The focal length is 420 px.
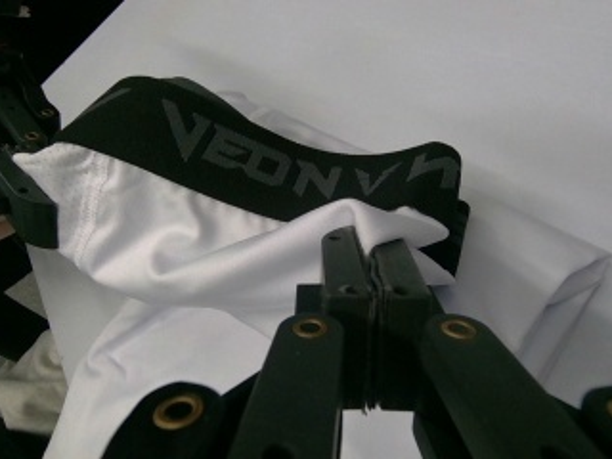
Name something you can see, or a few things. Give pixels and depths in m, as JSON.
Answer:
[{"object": "waistband", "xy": [295, 163], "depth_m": 0.164}]

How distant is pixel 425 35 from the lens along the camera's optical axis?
22.6 cm

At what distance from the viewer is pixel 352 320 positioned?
0.074 metres

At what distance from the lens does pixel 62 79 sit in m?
0.509

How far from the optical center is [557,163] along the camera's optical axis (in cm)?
15.6

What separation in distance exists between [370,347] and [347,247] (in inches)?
1.00

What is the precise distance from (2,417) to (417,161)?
37.2 centimetres

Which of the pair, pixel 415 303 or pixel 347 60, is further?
pixel 347 60

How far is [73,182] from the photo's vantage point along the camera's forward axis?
0.153 meters

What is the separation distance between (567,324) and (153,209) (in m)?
0.146

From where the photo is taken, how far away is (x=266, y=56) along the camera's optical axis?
296 mm

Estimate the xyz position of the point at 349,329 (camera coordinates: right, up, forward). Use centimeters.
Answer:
(0.8, -1.8, 7.4)

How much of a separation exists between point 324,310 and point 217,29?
1.140 ft

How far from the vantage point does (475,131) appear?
18.2 centimetres

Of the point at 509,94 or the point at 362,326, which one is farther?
the point at 509,94

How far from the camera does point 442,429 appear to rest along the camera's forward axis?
6.2cm

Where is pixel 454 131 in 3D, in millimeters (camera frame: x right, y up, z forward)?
(68, 45, 187)

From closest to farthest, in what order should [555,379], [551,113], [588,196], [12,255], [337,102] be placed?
1. [555,379]
2. [588,196]
3. [551,113]
4. [337,102]
5. [12,255]
